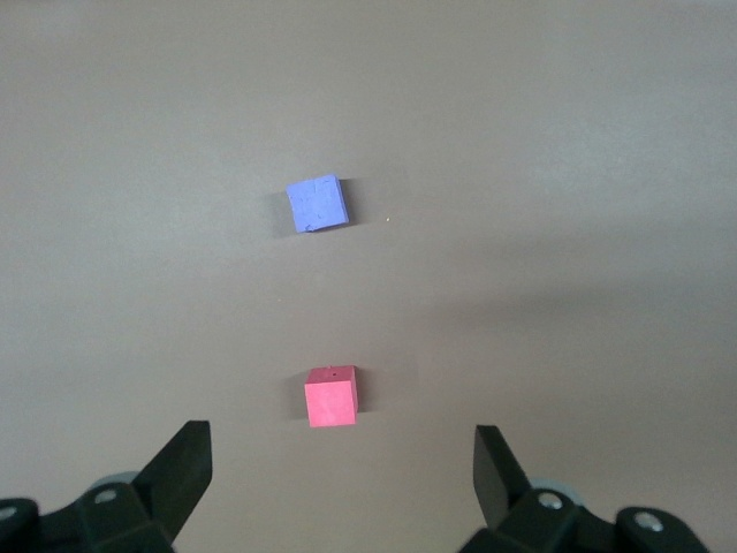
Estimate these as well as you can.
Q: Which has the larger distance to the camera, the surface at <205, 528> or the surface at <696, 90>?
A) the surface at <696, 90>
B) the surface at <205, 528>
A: B
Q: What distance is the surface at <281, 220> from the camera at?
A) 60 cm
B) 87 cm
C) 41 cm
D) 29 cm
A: A
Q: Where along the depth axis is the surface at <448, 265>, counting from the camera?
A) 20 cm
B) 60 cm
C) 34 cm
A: B
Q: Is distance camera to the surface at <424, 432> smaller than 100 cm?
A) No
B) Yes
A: B
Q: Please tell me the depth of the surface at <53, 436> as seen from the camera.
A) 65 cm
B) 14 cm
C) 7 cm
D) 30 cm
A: A
